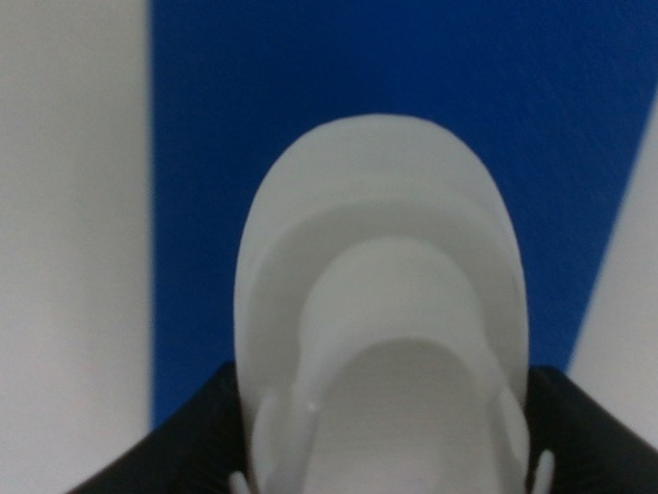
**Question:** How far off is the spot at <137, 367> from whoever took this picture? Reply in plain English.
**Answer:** The depth is 17.0 cm.

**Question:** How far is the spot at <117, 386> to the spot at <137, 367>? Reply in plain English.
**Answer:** My estimate is 0.9 cm.

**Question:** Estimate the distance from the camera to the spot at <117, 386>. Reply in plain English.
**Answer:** I'd estimate 17.2 cm.

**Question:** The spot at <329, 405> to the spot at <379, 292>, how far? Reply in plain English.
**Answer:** 1.9 cm

